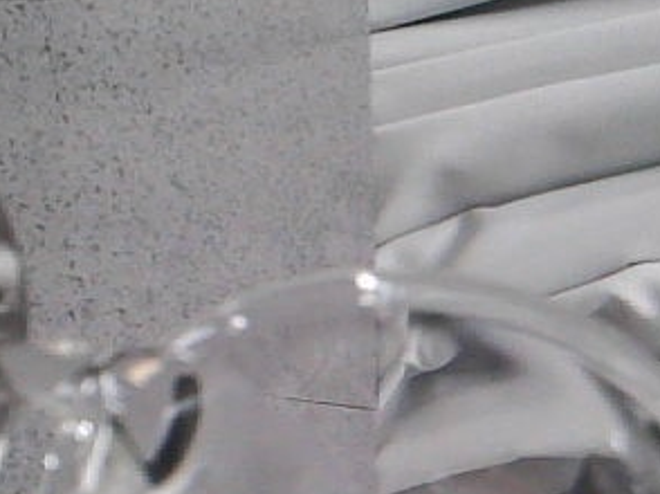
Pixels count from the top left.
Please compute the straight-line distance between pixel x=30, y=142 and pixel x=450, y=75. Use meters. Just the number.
0.278
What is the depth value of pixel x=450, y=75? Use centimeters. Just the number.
56.5
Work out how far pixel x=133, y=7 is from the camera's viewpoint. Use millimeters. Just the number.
394
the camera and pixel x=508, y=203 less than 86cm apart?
yes
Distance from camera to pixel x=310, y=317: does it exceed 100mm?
yes
